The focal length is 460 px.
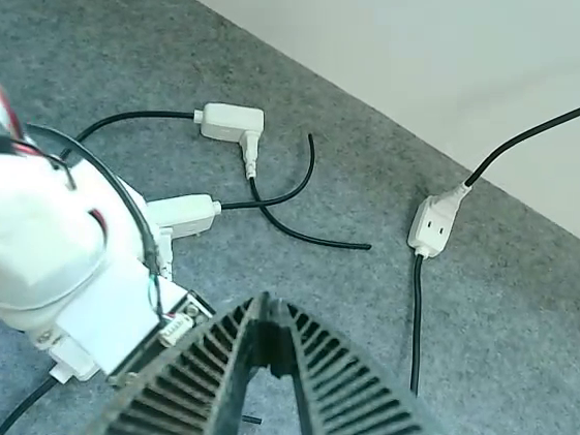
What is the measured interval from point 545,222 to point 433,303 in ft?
0.621

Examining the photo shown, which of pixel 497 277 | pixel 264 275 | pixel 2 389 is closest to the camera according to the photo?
pixel 2 389

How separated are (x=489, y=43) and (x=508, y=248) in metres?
0.201

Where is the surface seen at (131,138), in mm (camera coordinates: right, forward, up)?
(-130, 390, 65)

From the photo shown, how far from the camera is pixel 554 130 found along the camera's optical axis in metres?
0.419

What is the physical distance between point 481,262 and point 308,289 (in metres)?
0.187

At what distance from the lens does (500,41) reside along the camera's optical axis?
1.242ft

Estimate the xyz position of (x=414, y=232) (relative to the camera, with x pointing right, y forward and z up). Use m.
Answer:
(0.114, 0.422, -0.014)

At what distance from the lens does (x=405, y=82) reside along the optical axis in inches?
17.66

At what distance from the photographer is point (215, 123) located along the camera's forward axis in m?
0.400

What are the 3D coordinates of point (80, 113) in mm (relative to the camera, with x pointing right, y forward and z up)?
(-170, 387, 85)

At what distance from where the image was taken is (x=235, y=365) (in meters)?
0.102

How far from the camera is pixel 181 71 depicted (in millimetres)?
443

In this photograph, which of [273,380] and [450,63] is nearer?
[273,380]

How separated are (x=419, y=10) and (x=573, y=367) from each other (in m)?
0.345

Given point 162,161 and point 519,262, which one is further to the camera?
point 519,262

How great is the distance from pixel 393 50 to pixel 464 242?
195 millimetres

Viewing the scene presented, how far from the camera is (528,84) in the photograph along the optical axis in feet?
1.298

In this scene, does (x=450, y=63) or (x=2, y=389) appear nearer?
(x=2, y=389)

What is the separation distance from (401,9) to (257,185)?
19.3 cm

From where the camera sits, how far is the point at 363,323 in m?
0.371

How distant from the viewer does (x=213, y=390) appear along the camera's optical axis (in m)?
0.094

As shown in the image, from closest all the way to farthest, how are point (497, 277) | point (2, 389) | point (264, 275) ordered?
point (2, 389) → point (264, 275) → point (497, 277)
